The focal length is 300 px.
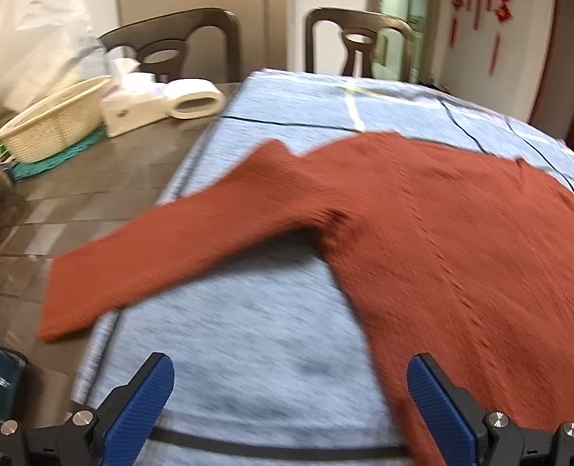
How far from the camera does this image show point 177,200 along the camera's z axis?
21.4 cm

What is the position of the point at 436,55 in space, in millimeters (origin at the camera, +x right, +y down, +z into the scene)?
(1682, -2109, 2723)

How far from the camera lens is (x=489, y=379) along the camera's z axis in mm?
113

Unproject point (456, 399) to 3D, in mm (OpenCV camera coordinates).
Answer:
(52, 49, 70)

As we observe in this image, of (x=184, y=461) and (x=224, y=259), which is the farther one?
(x=224, y=259)

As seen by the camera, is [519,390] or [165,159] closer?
[519,390]

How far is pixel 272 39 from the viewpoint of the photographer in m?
0.890

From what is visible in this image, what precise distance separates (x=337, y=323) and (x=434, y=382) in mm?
69

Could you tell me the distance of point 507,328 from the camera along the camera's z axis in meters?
0.132

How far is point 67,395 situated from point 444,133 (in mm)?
467

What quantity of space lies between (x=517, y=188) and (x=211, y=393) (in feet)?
1.134

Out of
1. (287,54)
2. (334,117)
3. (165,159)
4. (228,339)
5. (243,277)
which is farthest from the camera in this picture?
(287,54)

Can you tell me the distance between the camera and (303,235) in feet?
0.626

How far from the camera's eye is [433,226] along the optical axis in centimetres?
19.7

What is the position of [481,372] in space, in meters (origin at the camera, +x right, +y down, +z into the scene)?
(0.098, 0.067, 0.116)

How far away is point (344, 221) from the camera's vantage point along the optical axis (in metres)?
0.181

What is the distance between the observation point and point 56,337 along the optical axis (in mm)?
144

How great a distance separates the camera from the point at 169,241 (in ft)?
0.599

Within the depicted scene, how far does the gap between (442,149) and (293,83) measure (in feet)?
0.797

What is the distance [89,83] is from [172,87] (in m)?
0.191

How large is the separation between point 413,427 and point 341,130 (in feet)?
0.989

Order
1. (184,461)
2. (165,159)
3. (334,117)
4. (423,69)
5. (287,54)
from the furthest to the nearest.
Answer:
(423,69), (287,54), (334,117), (165,159), (184,461)

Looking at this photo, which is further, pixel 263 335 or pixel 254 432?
pixel 263 335
